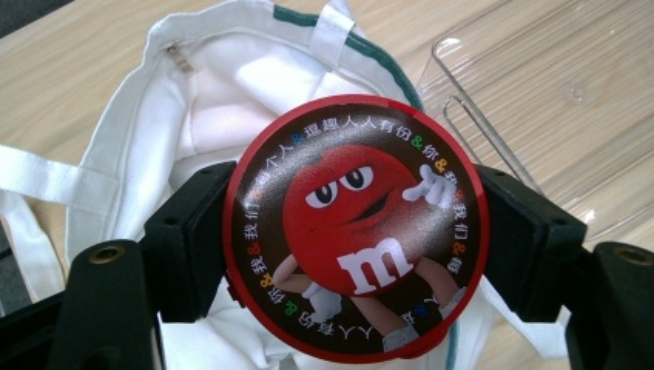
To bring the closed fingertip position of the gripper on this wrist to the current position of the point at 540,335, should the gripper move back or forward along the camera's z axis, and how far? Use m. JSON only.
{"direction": "forward", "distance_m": 0.082}

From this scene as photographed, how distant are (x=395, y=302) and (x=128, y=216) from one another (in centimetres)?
21.2

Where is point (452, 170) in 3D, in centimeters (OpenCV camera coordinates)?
(3.2, -0.4, 8.6)

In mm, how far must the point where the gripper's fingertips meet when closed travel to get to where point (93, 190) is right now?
183

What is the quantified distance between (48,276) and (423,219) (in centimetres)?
32.8

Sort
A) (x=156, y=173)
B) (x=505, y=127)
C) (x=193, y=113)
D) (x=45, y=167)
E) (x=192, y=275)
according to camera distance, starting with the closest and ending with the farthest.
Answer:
(x=192, y=275) → (x=45, y=167) → (x=156, y=173) → (x=193, y=113) → (x=505, y=127)

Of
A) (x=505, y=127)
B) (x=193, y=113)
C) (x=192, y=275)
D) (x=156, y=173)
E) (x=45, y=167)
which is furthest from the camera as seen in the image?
(x=505, y=127)

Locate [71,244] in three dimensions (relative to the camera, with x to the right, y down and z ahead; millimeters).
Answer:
(-150, 35, 195)

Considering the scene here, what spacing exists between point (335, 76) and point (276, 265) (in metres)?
0.194

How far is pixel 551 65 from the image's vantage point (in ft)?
0.987

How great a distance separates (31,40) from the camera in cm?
32.6

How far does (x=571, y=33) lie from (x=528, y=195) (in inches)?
12.45

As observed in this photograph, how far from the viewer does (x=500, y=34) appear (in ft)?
1.011

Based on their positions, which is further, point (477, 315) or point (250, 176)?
point (477, 315)

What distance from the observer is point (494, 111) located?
0.965 ft

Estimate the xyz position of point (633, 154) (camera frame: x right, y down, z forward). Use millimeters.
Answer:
(260, -26, 283)

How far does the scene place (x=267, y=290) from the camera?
0.275 ft

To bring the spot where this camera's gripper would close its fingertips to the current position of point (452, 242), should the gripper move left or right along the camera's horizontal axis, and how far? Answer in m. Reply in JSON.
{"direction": "right", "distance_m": 0.022}

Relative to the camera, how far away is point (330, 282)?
8.4cm

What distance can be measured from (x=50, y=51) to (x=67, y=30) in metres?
0.027

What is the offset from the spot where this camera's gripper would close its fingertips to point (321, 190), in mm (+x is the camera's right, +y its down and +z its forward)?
(-11, -1, -27)

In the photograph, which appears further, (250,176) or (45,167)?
(45,167)

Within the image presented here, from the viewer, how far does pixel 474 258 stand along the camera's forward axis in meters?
0.085

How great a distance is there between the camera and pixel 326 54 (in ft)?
0.792

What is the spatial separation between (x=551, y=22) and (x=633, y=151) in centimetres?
13.6

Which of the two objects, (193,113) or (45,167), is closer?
(45,167)

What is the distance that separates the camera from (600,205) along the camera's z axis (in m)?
0.276
